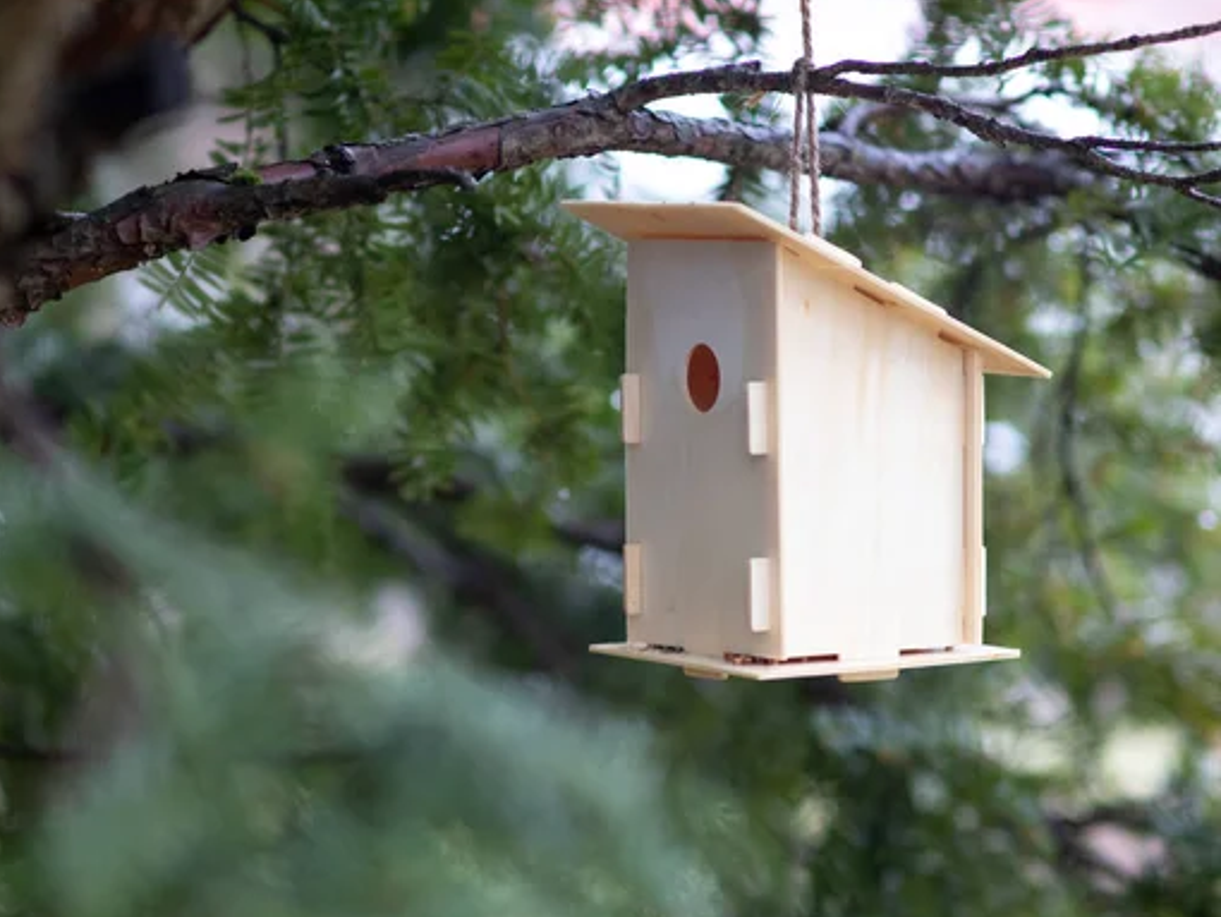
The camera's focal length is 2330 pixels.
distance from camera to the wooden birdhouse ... 952 mm
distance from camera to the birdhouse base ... 932 mm
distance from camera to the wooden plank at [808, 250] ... 925 mm
